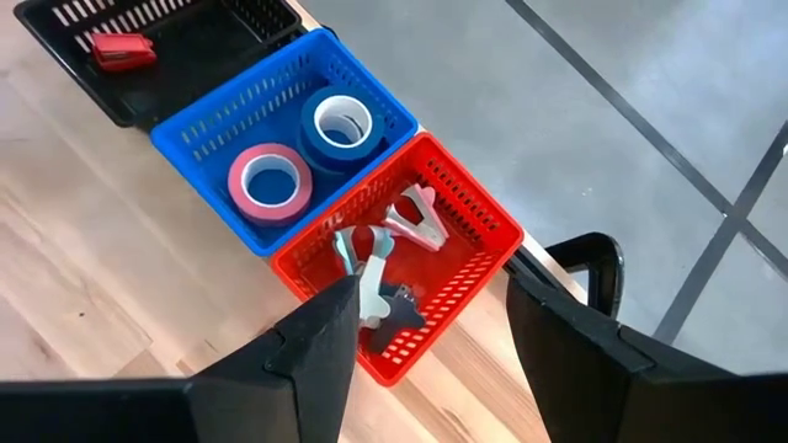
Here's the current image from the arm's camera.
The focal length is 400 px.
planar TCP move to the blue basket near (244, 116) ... 5.3 in to the left; 1.0 in up
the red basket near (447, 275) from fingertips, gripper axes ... 1.1 in to the right; 3.9 in down; 7.8 in forward
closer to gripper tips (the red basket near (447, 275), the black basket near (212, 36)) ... The red basket
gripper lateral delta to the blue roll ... 2.7 in to the left
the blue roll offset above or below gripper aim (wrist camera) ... 0.9 in up
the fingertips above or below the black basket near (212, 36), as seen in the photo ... Below
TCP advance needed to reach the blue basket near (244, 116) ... 8.8 in
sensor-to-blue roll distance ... 12.2 in
